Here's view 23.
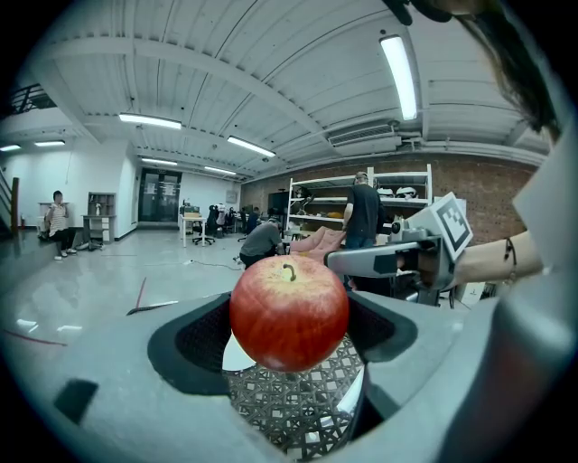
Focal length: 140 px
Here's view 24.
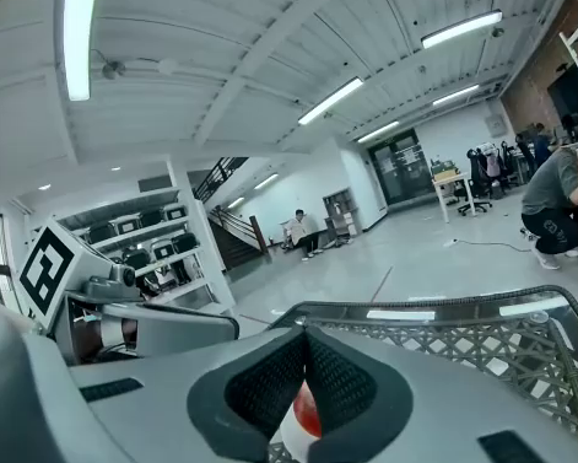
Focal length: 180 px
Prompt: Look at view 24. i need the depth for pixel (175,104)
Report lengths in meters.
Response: Maybe 2.1m.

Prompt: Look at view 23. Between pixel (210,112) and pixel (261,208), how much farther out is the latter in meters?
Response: 3.6m farther.

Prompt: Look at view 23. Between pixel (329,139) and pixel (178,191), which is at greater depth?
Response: Pixel (178,191) lies farther out.

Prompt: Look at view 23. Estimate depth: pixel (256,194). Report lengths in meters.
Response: Estimated at 6.0m.

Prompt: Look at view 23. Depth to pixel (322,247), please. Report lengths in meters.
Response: It's 2.2m away.

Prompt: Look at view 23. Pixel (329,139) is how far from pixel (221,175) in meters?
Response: Roughly 5.0m.

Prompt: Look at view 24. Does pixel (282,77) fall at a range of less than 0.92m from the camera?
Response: Nope.

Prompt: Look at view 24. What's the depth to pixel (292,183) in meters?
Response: Maybe 5.1m.

